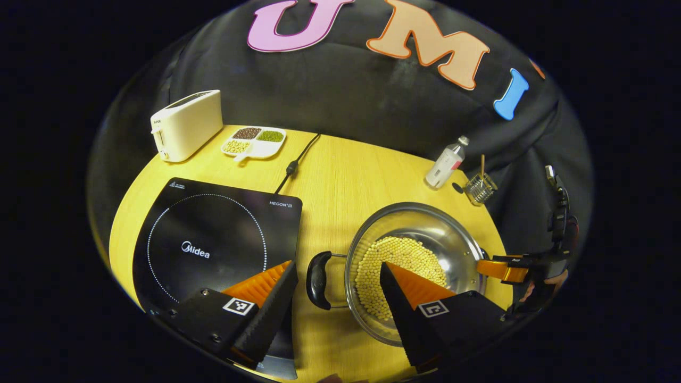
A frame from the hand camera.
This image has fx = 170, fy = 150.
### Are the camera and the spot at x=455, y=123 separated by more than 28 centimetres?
yes

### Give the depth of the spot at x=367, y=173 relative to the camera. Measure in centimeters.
Roughly 41.8 centimetres from the viewpoint.

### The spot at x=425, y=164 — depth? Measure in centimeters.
Depth: 53.5 centimetres.

